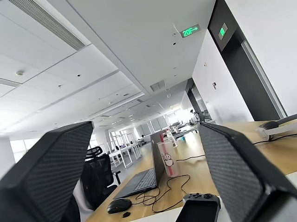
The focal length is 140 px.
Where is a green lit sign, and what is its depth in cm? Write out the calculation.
Location: (190, 31)
Endpoints: (180, 35), (199, 26)
Apparent span = sqrt((199 - 180)^2 + (35 - 26)^2) = 21 px
Physical span: about 33.4 cm
Distance from the camera = focal length * physical span / apparent span = 140 * 33.4 / 21 = 222.7 cm
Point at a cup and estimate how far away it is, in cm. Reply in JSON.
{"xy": [165, 162], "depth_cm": 69.0}
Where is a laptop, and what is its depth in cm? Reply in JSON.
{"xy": [149, 177], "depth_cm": 78.0}
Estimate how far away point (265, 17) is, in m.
1.499
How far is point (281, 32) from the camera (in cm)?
139.1
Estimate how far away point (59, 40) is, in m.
1.884
